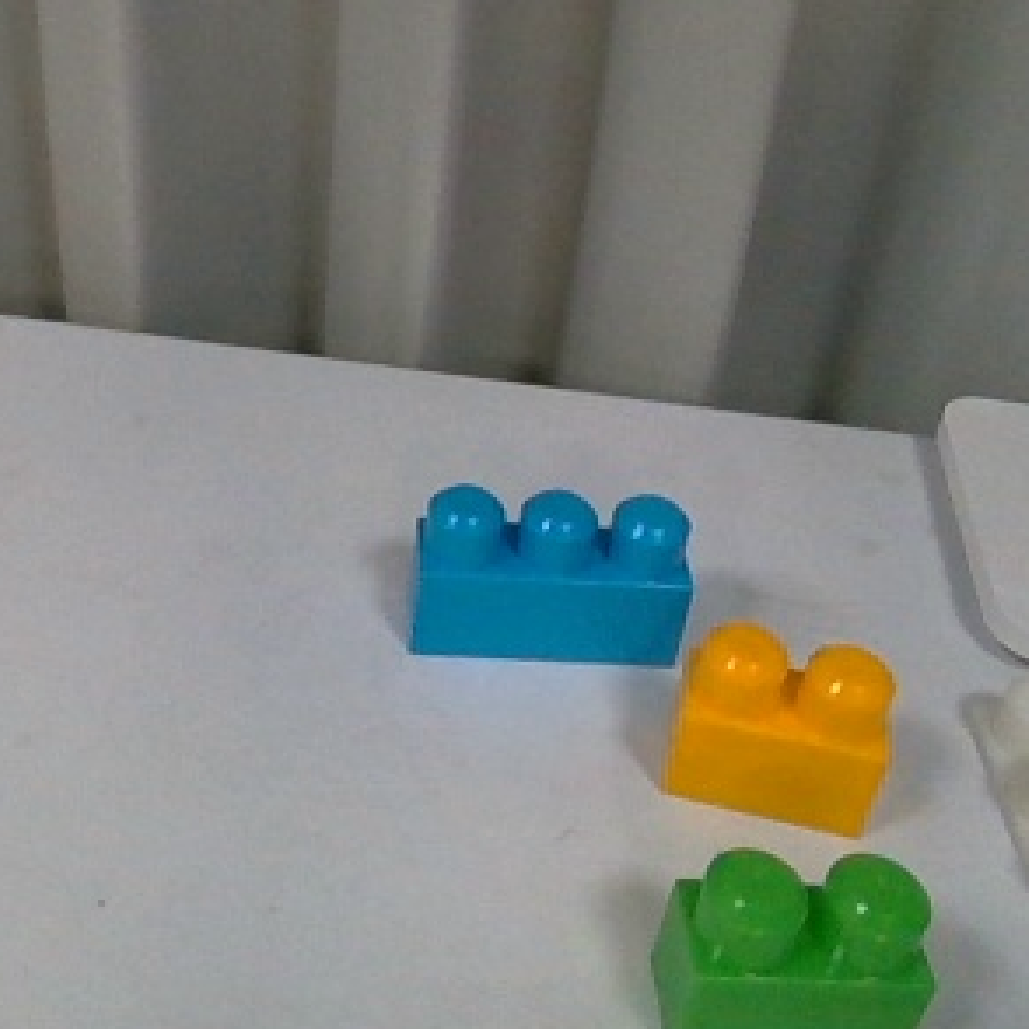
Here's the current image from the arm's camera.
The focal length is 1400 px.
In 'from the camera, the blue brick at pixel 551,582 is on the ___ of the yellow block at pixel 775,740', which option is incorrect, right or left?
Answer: right
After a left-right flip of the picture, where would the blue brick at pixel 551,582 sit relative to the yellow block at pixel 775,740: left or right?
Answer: right
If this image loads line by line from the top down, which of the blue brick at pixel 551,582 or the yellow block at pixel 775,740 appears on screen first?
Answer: the blue brick
